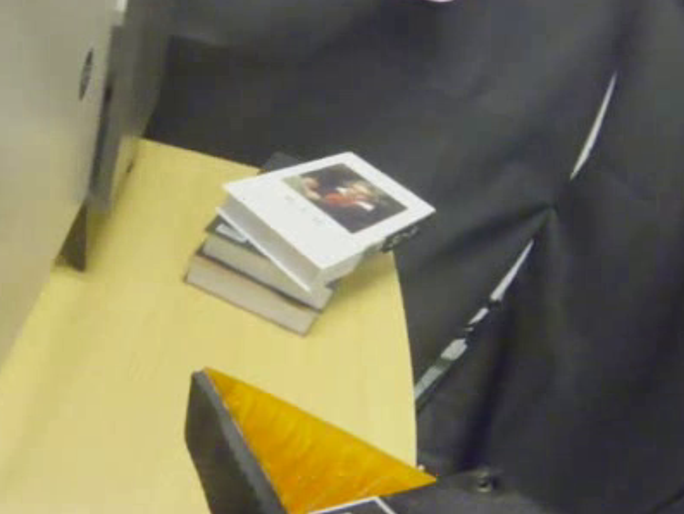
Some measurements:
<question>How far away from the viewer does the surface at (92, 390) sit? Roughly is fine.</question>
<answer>47 cm</answer>
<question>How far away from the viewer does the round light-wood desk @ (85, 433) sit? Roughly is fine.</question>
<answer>43 cm</answer>
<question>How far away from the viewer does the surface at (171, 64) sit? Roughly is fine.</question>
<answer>82 cm</answer>
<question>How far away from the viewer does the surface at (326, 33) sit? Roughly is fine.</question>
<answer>84 cm</answer>
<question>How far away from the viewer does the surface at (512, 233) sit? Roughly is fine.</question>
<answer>115 cm</answer>
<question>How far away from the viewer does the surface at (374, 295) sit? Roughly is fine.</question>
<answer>74 cm</answer>
